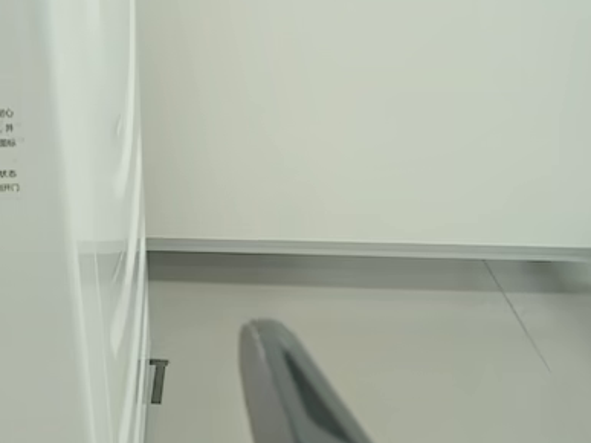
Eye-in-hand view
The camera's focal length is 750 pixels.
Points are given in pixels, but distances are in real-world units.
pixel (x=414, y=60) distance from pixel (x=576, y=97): 176 mm
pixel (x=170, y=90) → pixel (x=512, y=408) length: 495 mm
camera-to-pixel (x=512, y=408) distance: 864 mm
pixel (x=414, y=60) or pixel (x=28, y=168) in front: pixel (x=28, y=168)
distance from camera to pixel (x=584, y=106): 929 mm
